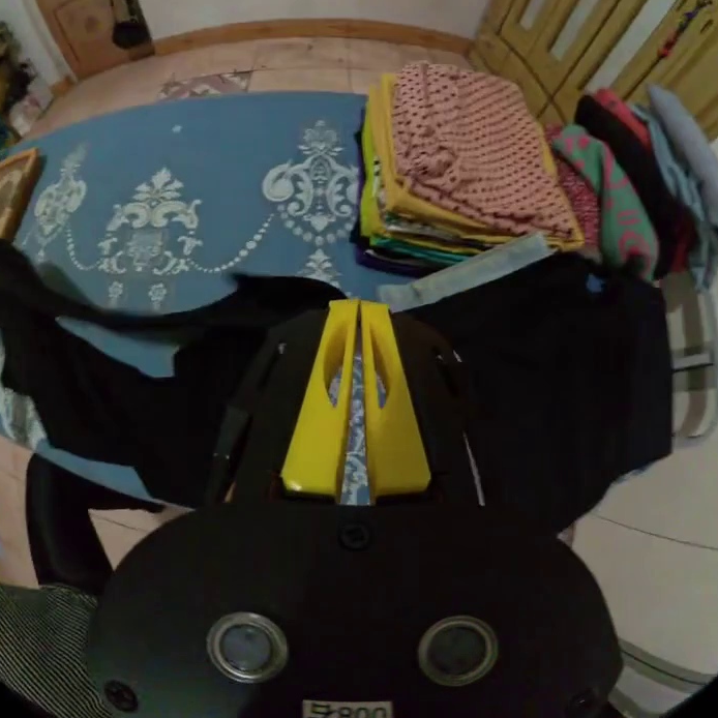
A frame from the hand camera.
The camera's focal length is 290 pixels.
How far away does point <184, 362> sit from the point where this was shot?
[1] 24.6cm [2] 46.9cm
2

Find how much deeper point <259, 195> is than point <148, 492> in this image.
[1] 14.8cm [2] 26.0cm [3] 8.5cm
3

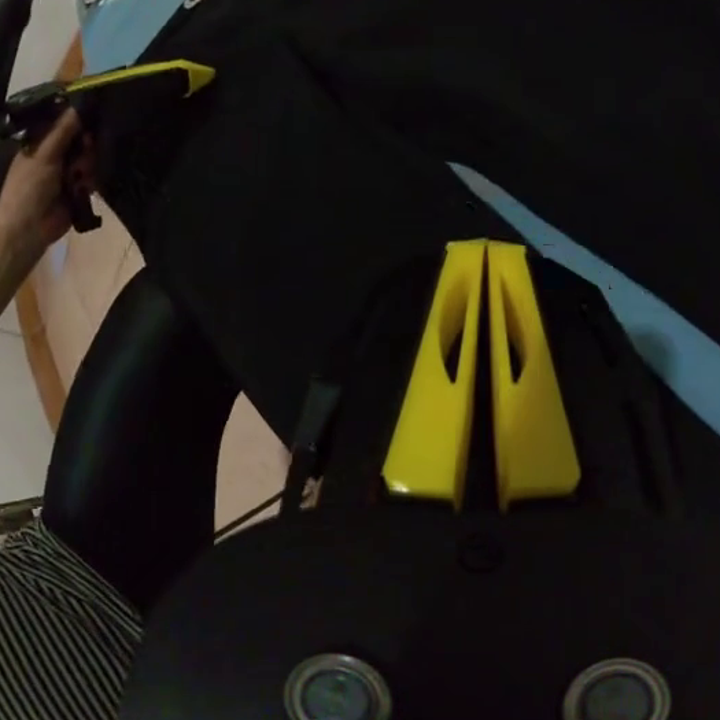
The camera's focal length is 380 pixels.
How far away does point <587, 259> sit from the point where this was shot?
[1] 19.3cm [2] 36.7cm
1

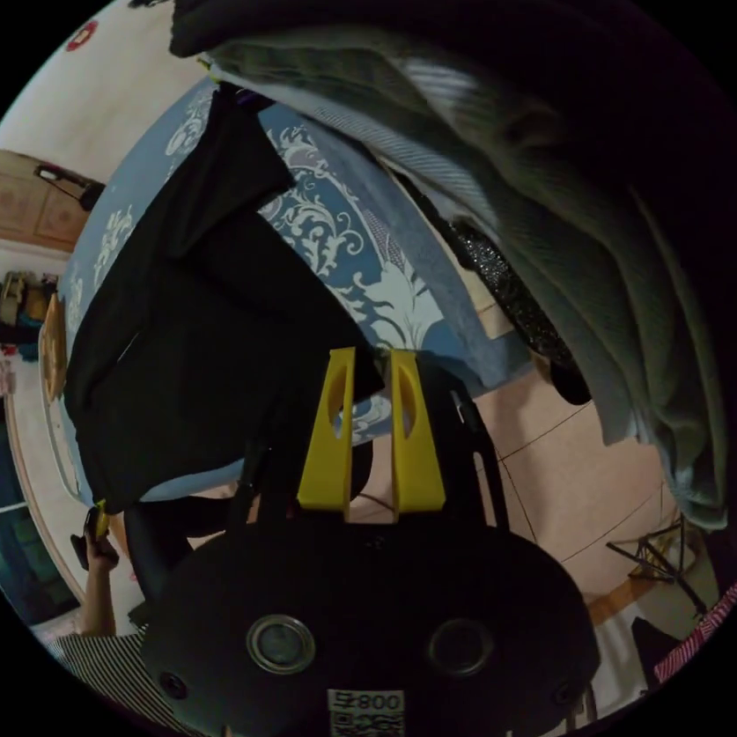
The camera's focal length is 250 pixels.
How far away does point <222, 397> sit from the point where this was shot?
[1] 24.6cm [2] 69.8cm [3] 41.4cm [4] 14.6cm
1

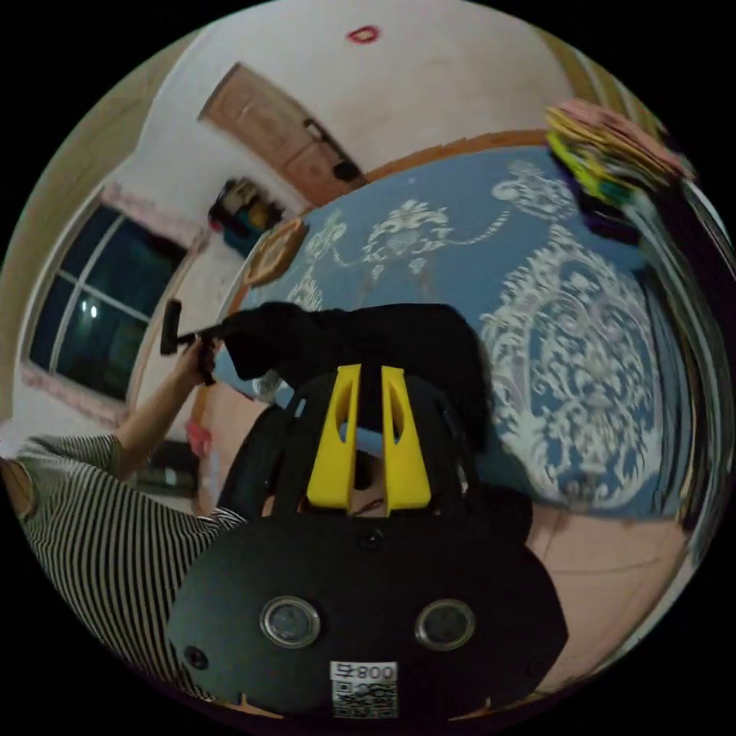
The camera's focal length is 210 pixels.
How far away does point <271, 210> sit from the point where this was shot?
[1] 69.7cm [2] 37.7cm [3] 238.3cm [4] 128.8cm
3

